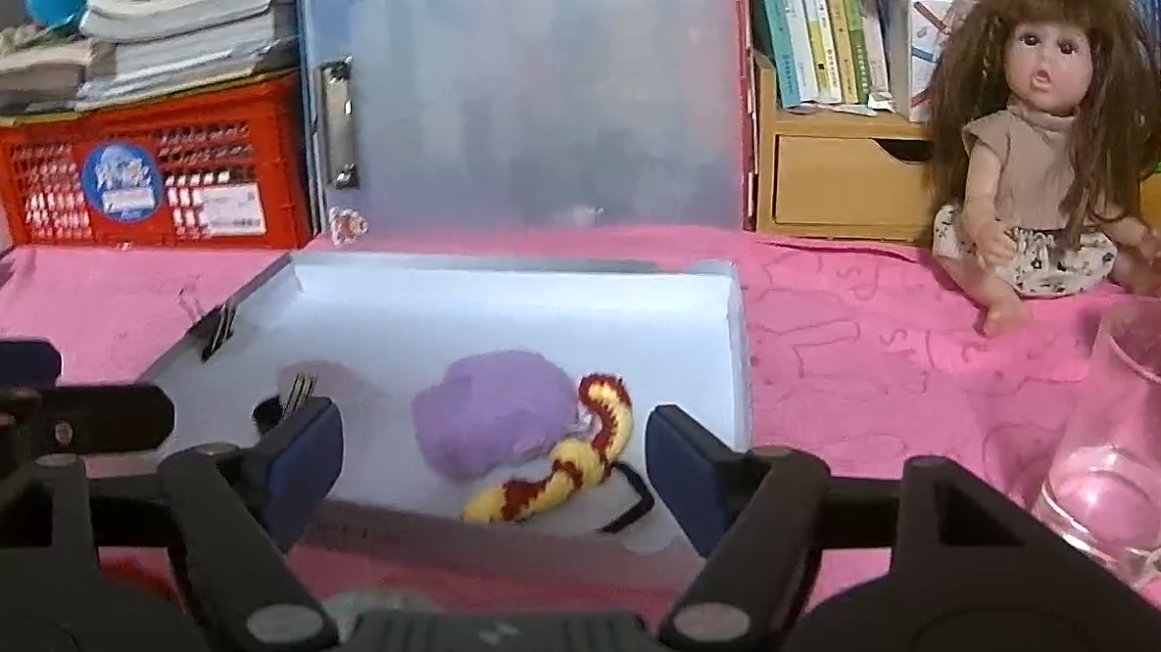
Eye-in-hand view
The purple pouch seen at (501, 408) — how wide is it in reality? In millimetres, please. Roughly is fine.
roughly 75 mm
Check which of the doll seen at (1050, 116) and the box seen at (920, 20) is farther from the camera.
the box
